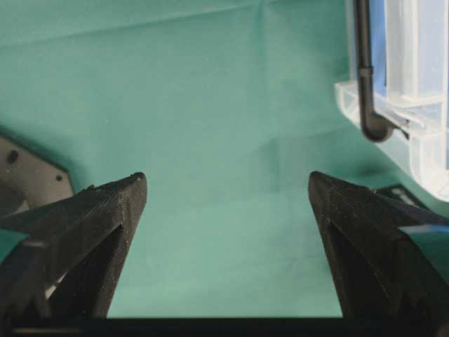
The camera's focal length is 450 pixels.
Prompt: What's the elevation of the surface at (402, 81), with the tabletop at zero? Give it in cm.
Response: 14.7 centimeters

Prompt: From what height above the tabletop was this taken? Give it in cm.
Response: 36.3 centimeters

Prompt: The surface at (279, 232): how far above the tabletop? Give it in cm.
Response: 0.0 centimeters

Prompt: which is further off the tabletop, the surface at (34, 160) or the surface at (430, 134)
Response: The surface at (430, 134)

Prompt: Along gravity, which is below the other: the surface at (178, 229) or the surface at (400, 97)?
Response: The surface at (178, 229)

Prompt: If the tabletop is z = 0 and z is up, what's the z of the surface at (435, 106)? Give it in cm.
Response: 15.1 centimeters

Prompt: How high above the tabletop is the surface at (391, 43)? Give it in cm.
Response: 13.9 centimeters

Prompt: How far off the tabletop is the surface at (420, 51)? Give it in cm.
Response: 15.0 centimeters

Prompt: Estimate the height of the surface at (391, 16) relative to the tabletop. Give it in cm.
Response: 13.7 centimeters

